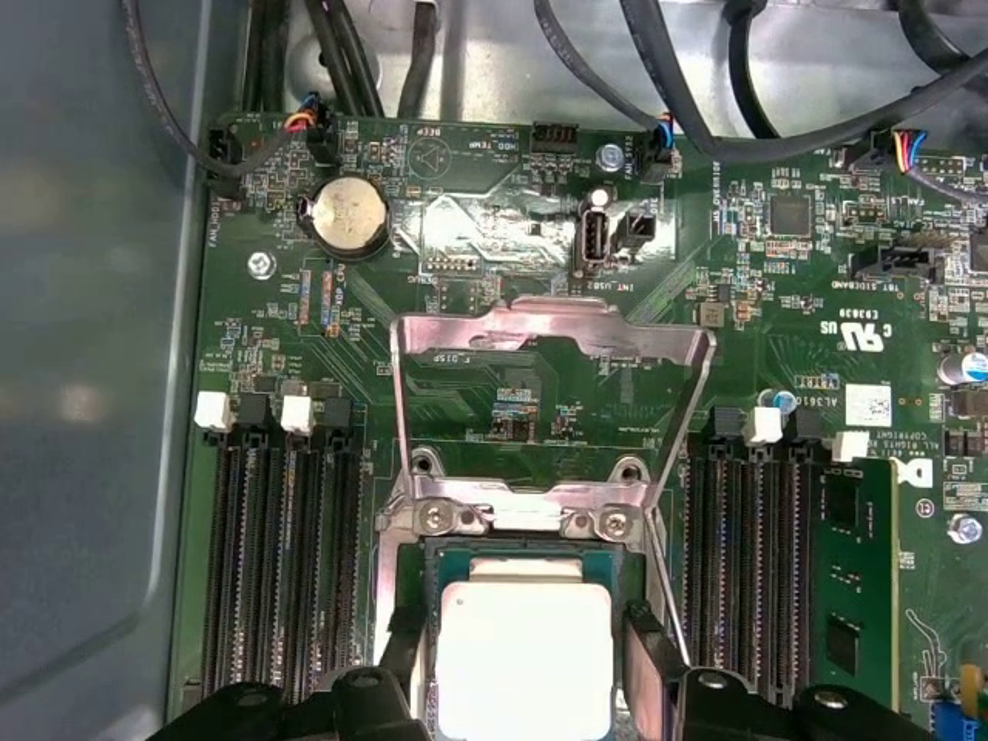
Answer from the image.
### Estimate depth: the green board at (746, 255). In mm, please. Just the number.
171

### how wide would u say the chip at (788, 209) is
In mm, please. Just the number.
11

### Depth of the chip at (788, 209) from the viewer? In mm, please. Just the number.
172

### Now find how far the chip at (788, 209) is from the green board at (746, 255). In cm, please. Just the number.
2

